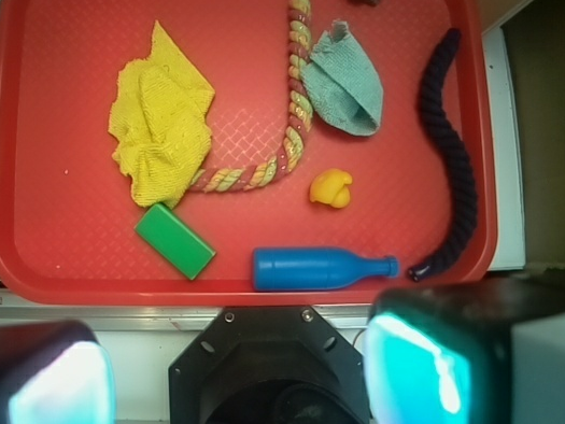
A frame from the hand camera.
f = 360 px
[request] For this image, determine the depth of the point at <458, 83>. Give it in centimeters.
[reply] 32.2 cm
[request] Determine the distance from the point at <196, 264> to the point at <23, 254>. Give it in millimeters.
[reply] 142 mm
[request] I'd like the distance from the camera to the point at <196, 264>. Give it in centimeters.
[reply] 26.5 cm
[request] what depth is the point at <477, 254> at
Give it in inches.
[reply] 11.9 in
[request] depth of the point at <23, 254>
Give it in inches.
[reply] 10.1 in
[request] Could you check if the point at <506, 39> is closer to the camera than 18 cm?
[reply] No
